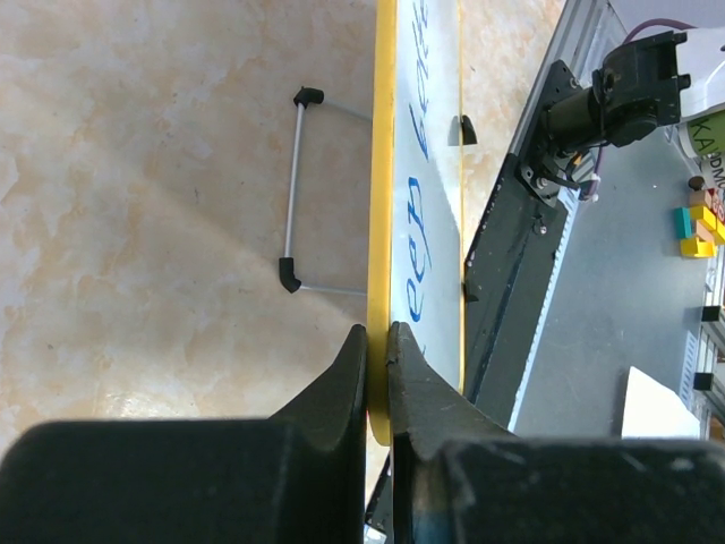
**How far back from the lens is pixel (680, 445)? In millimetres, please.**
I'd say 34 mm.

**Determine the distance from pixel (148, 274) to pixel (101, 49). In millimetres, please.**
roughly 138 mm

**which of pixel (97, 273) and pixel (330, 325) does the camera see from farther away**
Pixel (330, 325) is further away.

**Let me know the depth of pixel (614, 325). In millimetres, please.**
614 mm, roughly.

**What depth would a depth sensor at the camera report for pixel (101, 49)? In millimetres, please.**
About 296 mm.

